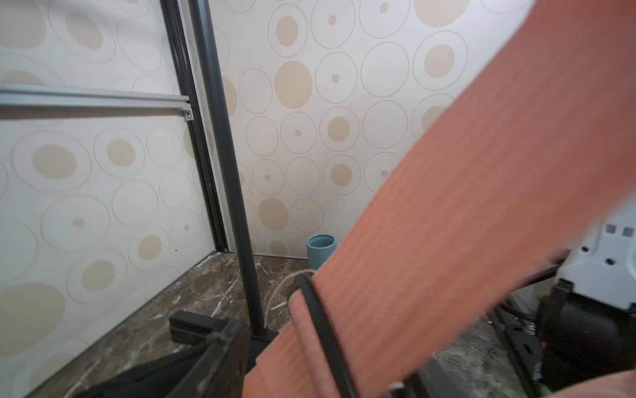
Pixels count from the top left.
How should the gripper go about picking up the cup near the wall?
Move around the pole and strap, then grip the cup gently by its sides and keep it upright.
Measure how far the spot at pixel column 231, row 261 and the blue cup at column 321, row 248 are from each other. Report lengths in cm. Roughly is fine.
30cm or so.
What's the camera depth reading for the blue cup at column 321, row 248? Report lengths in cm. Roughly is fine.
Its depth is about 54cm.
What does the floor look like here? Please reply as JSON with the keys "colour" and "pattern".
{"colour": "dark greyish brown", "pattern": "marble-like with pale veins"}
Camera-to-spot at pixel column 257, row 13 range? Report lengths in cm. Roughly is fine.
I'd say 56cm.
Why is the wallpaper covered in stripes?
It isn't striped; it has circles.
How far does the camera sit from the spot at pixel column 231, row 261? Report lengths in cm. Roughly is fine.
It's 67cm away.
